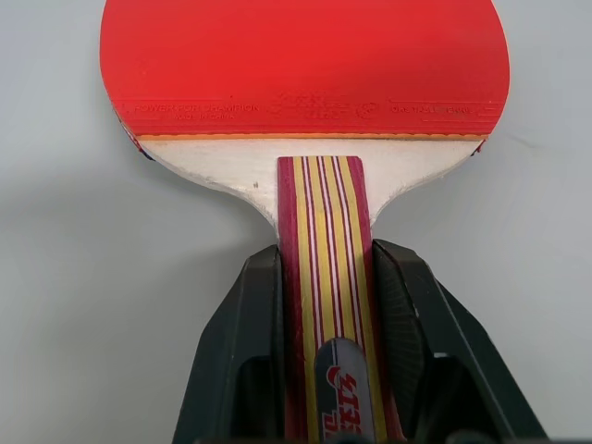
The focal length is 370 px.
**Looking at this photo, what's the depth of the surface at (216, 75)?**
4.1in

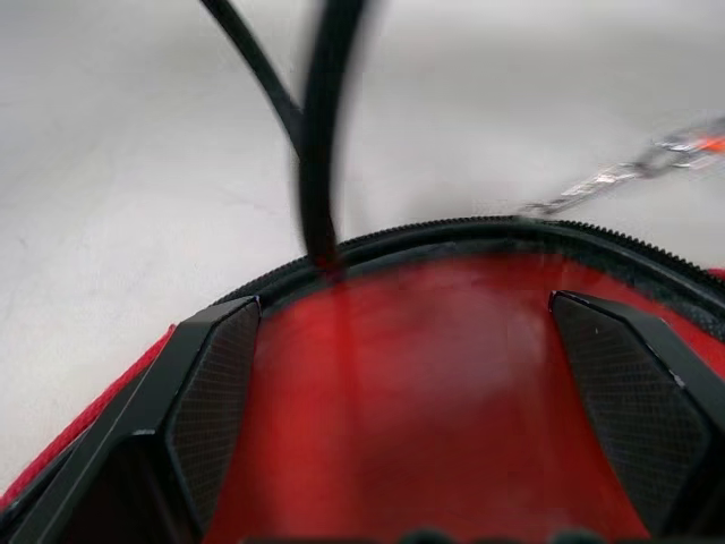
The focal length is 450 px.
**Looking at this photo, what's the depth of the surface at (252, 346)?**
3.5in

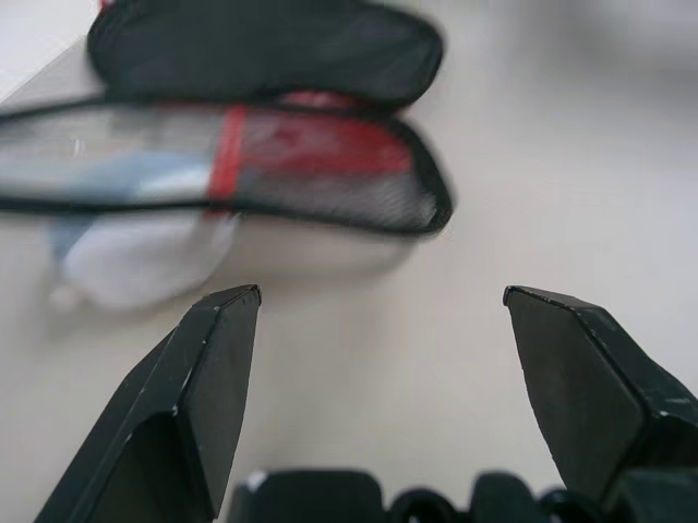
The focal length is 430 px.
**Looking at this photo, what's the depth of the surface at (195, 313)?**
3.0in

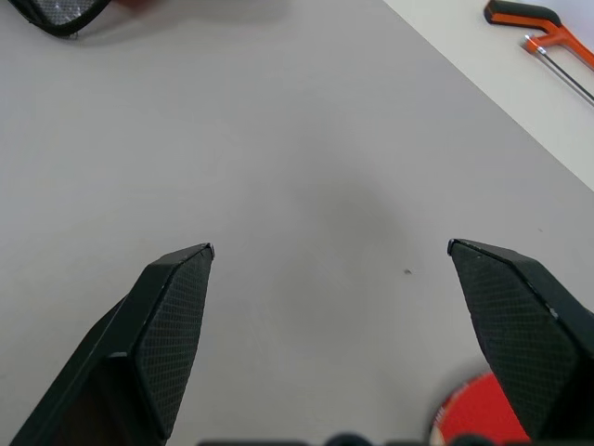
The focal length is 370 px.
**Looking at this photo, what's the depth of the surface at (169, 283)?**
2.9in

